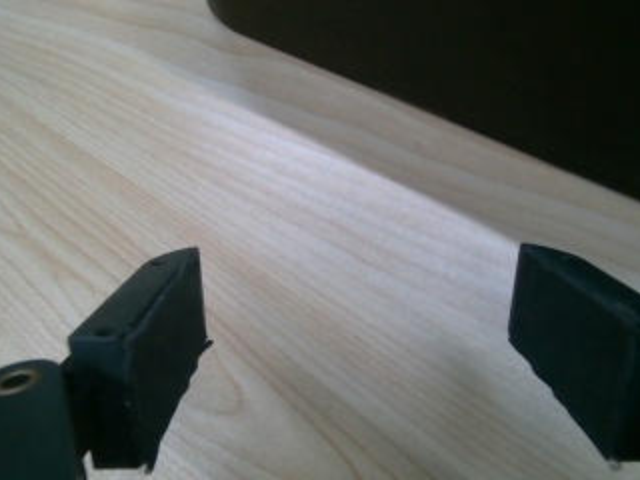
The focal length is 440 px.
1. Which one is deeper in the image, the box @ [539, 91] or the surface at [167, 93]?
The surface at [167, 93].
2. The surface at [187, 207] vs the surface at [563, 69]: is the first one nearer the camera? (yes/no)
No.
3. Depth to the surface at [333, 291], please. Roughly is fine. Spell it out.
One hundred thirty-four millimetres.
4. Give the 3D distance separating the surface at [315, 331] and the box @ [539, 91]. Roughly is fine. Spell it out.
Ninety-seven millimetres.
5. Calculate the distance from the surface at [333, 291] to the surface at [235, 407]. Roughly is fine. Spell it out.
Forty-three millimetres.
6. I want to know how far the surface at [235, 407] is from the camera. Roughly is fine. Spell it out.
One hundred twenty-one millimetres.
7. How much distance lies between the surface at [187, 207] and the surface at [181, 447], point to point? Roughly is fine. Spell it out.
Seventy-seven millimetres.
